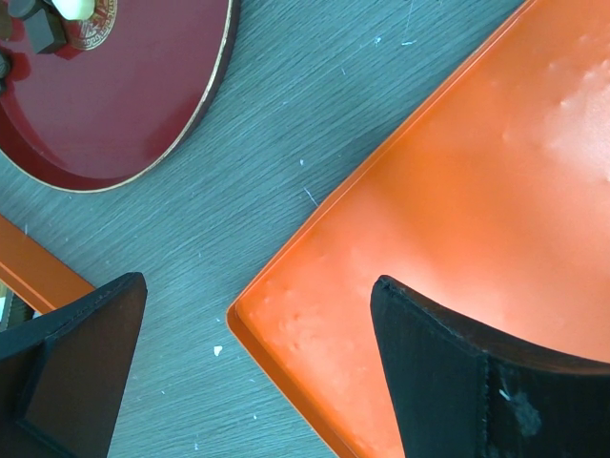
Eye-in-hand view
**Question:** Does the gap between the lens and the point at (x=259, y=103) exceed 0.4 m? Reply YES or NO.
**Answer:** NO.

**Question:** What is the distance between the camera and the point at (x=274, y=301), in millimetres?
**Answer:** 310

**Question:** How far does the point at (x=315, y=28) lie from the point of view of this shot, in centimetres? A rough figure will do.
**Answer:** 26

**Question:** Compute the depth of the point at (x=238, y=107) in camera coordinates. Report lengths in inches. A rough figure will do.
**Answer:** 11

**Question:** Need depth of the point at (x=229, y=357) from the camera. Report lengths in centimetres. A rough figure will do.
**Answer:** 33

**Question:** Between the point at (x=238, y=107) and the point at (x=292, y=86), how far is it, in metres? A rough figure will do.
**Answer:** 0.04

